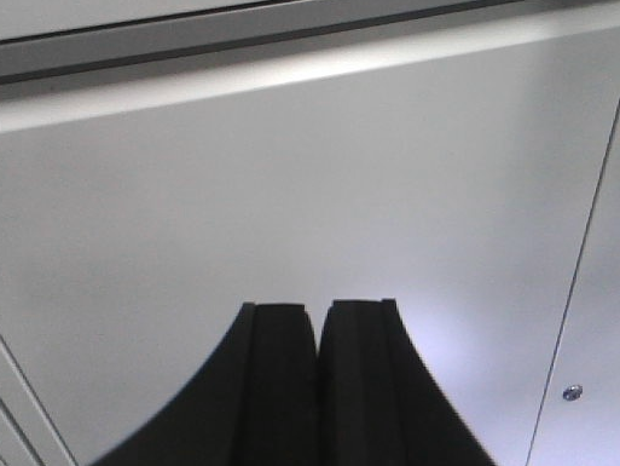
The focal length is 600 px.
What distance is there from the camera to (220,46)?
304 millimetres

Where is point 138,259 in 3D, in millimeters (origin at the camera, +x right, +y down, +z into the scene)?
(-107, 16, 376)

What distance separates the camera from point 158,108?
0.313m

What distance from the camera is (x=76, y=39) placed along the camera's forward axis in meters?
0.282

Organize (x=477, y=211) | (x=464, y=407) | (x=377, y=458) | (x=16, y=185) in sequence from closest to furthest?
(x=377, y=458) < (x=16, y=185) < (x=477, y=211) < (x=464, y=407)

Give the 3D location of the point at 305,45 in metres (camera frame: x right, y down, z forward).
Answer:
(-0.003, -0.102, 0.318)

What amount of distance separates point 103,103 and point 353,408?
0.890 ft

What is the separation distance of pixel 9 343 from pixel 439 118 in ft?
1.042

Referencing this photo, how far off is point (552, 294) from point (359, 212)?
0.662 ft

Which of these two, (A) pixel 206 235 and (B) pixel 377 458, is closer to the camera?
(B) pixel 377 458

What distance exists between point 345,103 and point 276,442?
278 mm

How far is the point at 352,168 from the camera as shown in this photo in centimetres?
36.5

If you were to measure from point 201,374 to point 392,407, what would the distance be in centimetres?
2.8

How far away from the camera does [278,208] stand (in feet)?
1.225

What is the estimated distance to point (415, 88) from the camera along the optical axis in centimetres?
33.8

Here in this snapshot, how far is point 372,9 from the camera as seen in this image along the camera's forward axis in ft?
0.997

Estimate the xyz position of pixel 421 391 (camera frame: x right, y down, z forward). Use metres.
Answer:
(0.016, 0.022, 0.085)

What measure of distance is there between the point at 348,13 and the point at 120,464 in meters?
0.274

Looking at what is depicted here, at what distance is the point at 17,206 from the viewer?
335 millimetres

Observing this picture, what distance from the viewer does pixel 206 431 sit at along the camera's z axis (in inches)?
2.95

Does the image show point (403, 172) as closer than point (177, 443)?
No

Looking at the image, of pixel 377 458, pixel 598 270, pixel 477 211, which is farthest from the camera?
pixel 598 270

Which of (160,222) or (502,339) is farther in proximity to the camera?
(502,339)
